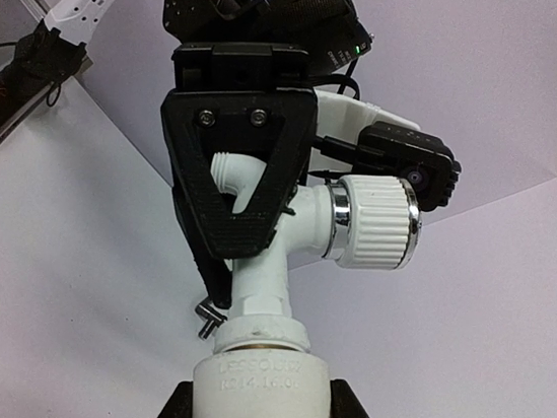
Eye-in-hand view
Can you tell how far the spot at pixel (279, 231) is from the camera? Roughly is fine.
Roughly 117 mm.
Can you estimate how far the spot at pixel (50, 68) is from the spot at pixel (24, 375)? Roughly is fine.
My estimate is 403 mm.
Work out how far the spot at pixel (166, 109) is from the camera's viewpoint. Roughly is fine.
Close to 135 mm.
From this vantage point, how far off is the spot at pixel (245, 350)? Roughly is fine.
It's 79 mm away.
Report the point-to-point distance between the spot at pixel (279, 231) and the spot at pixel (270, 215). Roughly is fine.
Roughly 10 mm in a straight line.
